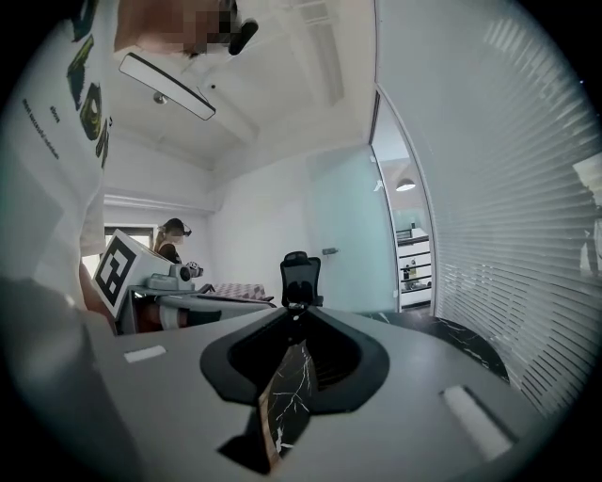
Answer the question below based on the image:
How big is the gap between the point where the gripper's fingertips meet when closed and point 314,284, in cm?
155.1

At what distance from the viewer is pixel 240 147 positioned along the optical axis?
7.804ft

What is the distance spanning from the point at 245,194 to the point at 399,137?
95.98 inches

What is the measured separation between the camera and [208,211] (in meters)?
2.47

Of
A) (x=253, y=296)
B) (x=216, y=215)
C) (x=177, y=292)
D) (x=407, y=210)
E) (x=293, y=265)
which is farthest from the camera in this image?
(x=216, y=215)

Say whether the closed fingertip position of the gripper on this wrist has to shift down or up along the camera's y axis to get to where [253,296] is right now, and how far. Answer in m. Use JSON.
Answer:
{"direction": "down", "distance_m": 0.564}

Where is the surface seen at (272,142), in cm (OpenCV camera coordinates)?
(-49.0, -162.3, 212.5)

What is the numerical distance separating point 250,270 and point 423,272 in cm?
272.9

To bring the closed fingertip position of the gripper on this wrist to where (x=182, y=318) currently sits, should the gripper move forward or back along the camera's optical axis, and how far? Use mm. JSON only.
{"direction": "back", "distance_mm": 21}

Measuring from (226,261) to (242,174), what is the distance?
1.62 metres

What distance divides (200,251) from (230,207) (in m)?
1.11

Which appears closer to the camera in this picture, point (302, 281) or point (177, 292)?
point (177, 292)

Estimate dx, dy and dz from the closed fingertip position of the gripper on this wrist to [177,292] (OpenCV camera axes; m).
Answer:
(-0.126, 0.005, 0.012)

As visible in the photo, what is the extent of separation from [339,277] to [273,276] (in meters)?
0.98

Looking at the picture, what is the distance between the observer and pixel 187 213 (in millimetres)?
2299

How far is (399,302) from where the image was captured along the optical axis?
61.00 inches

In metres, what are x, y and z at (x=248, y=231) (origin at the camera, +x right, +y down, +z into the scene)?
(-0.869, -0.118, 2.273)

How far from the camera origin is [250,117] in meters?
1.94

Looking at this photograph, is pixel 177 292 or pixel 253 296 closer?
pixel 177 292

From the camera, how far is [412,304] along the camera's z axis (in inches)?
68.28

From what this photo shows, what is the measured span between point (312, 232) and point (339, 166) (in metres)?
0.98

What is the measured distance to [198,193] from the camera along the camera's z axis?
240.5 cm

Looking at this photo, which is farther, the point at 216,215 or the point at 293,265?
the point at 216,215

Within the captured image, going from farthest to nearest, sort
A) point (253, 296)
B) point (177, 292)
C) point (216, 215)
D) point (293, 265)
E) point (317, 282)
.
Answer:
1. point (216, 215)
2. point (293, 265)
3. point (317, 282)
4. point (253, 296)
5. point (177, 292)

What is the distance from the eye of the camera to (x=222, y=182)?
2517 mm

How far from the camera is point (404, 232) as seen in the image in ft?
6.32

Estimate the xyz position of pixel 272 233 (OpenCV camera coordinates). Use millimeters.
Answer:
(-436, -65, 2112)
